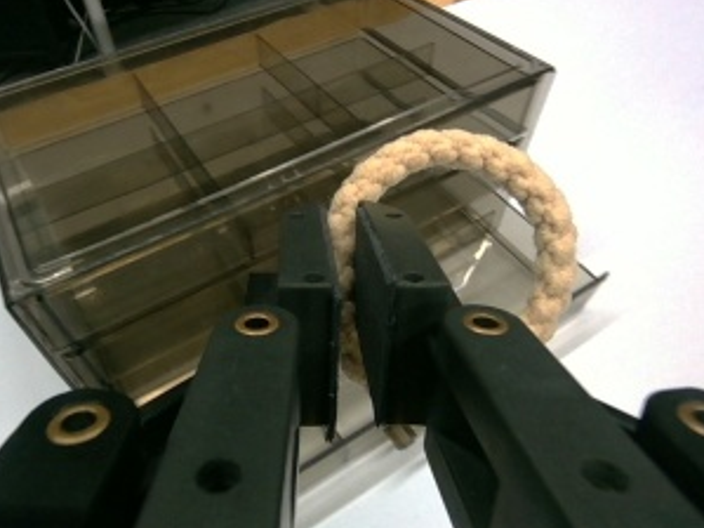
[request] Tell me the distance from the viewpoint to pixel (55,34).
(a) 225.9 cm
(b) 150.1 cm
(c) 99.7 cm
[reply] b
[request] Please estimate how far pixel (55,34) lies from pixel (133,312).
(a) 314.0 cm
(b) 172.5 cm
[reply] b
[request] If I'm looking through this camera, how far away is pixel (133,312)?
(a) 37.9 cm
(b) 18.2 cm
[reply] b
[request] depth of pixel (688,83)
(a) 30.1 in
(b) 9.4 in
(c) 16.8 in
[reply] c
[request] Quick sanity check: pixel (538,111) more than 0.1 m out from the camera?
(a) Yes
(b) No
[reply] a
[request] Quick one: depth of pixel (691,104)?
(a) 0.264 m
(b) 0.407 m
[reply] b
